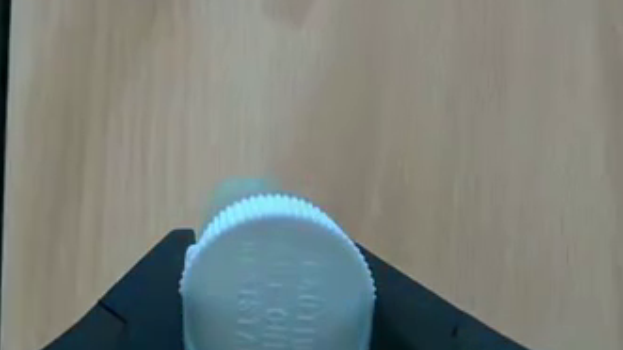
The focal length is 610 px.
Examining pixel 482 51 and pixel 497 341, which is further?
pixel 482 51

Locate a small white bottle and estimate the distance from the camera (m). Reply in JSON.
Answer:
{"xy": [275, 305], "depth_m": 0.075}

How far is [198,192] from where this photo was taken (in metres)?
0.190

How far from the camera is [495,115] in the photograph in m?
0.183

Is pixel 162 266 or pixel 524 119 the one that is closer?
pixel 162 266

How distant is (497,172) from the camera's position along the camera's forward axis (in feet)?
0.597

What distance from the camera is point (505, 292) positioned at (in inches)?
7.10

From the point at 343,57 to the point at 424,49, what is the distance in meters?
0.023

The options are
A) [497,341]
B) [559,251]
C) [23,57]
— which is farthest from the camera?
[23,57]

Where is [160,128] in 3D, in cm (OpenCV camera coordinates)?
(-4.9, -1.5, 19.3)

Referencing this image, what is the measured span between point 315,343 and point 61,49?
162mm

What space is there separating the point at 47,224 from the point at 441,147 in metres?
0.128

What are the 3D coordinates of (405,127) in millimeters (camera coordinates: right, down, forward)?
(27, -14, 185)

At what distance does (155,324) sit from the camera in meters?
0.068

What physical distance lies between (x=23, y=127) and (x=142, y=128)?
4.4 cm

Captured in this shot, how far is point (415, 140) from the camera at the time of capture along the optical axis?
0.606 ft

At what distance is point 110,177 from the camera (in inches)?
7.62

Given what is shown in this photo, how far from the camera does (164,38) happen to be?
0.194 m
